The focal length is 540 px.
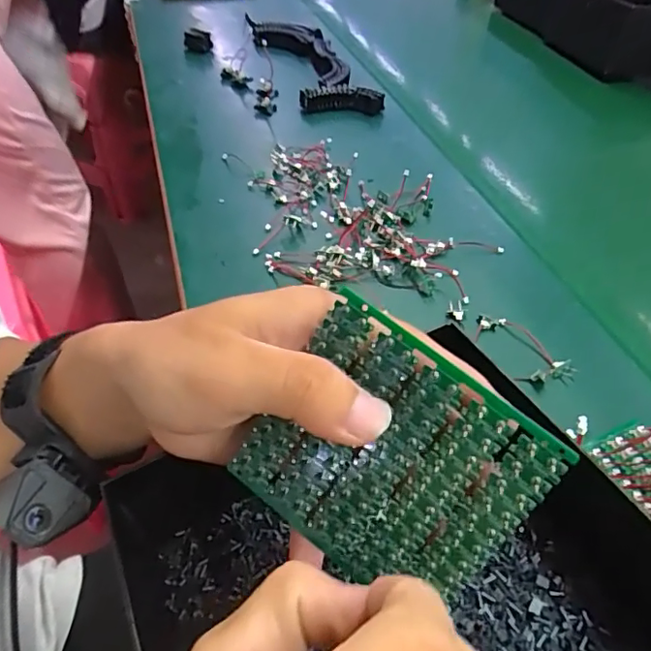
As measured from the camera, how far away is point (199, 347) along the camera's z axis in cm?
17.7

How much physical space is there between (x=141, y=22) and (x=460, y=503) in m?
1.032

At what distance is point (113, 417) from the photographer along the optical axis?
0.227 meters

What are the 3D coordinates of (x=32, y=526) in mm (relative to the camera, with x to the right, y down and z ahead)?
(-118, 81, 218)

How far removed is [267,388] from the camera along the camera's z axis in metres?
0.166

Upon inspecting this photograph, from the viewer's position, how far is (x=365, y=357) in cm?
18.2

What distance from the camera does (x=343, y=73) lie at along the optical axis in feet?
2.284

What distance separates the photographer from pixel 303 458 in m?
0.192

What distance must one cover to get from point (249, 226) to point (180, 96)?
30.1cm

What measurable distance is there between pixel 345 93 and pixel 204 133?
0.600 feet

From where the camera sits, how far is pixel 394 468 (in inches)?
7.14

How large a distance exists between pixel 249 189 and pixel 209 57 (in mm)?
371

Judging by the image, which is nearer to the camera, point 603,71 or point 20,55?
point 603,71

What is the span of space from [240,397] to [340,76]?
632 millimetres

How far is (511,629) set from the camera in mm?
219

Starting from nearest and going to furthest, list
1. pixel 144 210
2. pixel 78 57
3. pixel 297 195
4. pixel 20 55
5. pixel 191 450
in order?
1. pixel 191 450
2. pixel 297 195
3. pixel 20 55
4. pixel 78 57
5. pixel 144 210

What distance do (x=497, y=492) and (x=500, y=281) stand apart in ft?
1.167

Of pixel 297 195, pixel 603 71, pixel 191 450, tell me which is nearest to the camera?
pixel 191 450

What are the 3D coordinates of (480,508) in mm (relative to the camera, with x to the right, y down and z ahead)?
(49, 58, 172)

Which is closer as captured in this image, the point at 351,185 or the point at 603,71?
the point at 351,185

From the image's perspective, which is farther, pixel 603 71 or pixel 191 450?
pixel 603 71

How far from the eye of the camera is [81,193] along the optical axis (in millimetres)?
1032

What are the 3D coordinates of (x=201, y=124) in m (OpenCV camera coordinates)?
(-0.144, -0.233, 0.629)
